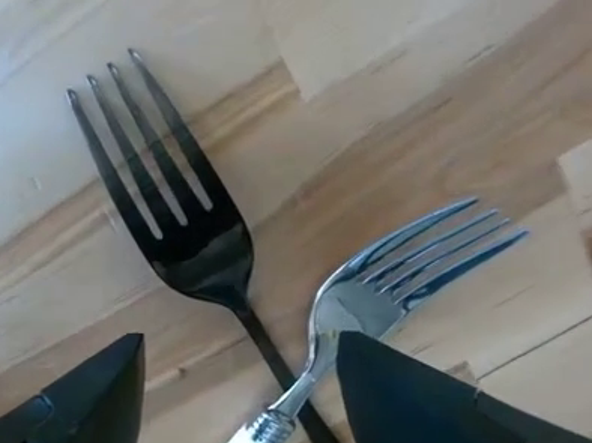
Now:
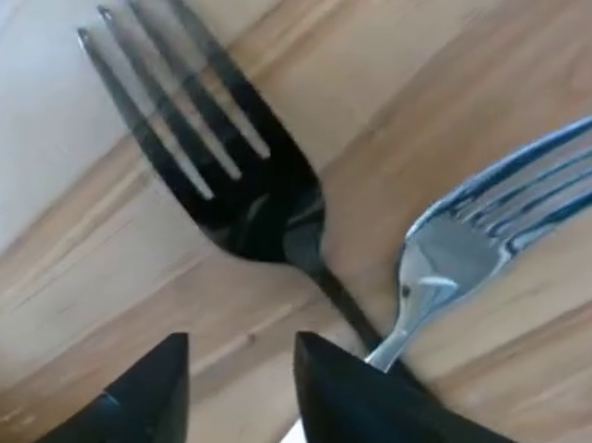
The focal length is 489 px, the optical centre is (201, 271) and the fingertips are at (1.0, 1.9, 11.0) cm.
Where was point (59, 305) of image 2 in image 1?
[14, 321]
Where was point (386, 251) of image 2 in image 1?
[302, 302]
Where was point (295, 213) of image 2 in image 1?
[229, 261]
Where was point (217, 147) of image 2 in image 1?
[170, 198]
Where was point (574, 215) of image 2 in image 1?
[444, 286]
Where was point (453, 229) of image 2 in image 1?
[356, 287]
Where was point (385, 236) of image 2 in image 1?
[302, 289]
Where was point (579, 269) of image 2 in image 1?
[453, 333]
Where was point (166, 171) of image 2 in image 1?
[126, 212]
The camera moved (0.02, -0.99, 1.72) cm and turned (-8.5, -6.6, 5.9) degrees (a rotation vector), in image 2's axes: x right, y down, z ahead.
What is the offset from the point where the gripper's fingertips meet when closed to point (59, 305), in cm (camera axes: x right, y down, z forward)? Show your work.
In image 1: (14, 321)
Lens distortion: small
With the camera's turn undone = (14, 321) rotated by (8.5, 6.6, -5.9) degrees = (79, 263)
Shift in y = 263 - 305 = -42 px
Pixels from centre = 263 - 271 = -8 px
Depth = (focal length * move down - pixels from centre * move ahead) / shift = (489 * (-0.99) - (-8) * 1.72) / (-42) = (-484.11 - (-13.76)) / (-42) = -470.35 / (-42) = 11.2 cm
Right of the camera = (x - centre x) * depth / focal length = (59 - 201) * 11.2 / 489 = -3.3 cm
Down from the camera = (y - centre y) * depth / focal length = (305 - 271) * 11.2 / 489 = 0.8 cm
From the fingertips = (right, down, depth) - fingertips = (-3.3, 0.8, 11.2) - (1.0, 1.9, 11.0) = (-4.3, -1.1, 0.2) cm
Between the fingers? maybe
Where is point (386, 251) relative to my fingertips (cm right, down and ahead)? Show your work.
In image 1: (302, 302)
Lens distortion: small
With the camera's turn undone = (302, 302) rotated by (8.5, 6.6, -5.9) degrees = (362, 215)
Shift in y = 215 - 251 = -36 px
Pixels from centre = 215 - 271 = -56 px
Depth = (focal length * move down - pixels from centre * move ahead) / shift = (489 * (-0.99) - (-56) * 1.72) / (-36) = (-484.11 - (-96.32)) / (-36) = -387.79 / (-36) = 10.8 cm
Right of the camera = (x - centre x) * depth / focal length = (386 - 201) * 10.8 / 489 = 4.1 cm
Down from the camera = (y - centre y) * depth / focal length = (251 - 271) * 10.8 / 489 = -0.4 cm
From the fingertips = (right, down, depth) - fingertips = (4.1, -0.4, 10.8) - (1.0, 1.9, 11.0) = (3.1, -2.3, -0.2) cm
Between the fingers? no
